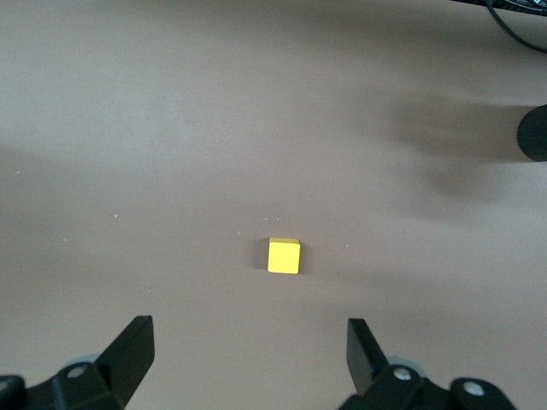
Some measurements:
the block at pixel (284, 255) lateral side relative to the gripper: right
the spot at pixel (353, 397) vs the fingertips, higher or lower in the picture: lower
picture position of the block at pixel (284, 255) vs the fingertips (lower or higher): higher
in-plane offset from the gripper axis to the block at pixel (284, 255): 2.8 centimetres to the right, 6.4 centimetres down
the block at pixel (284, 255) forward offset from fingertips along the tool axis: 37.1 centimetres
